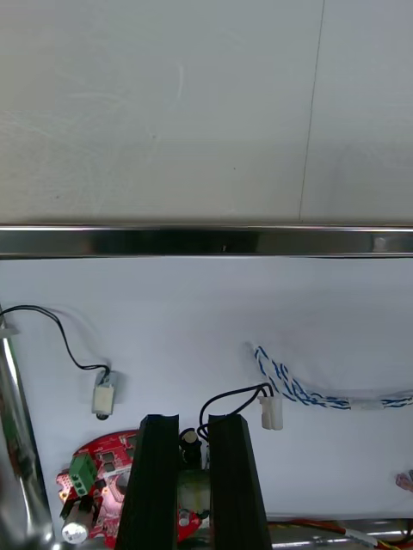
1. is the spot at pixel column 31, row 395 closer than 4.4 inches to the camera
No.
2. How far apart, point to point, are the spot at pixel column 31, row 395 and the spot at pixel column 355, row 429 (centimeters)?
19.6 centimeters.
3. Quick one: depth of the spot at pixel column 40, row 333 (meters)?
0.169 meters.
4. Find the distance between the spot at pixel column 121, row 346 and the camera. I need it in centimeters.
17.5 centimeters.
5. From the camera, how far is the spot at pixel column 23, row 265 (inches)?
6.0 inches.
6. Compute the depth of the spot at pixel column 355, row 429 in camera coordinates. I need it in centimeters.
21.2 centimeters.
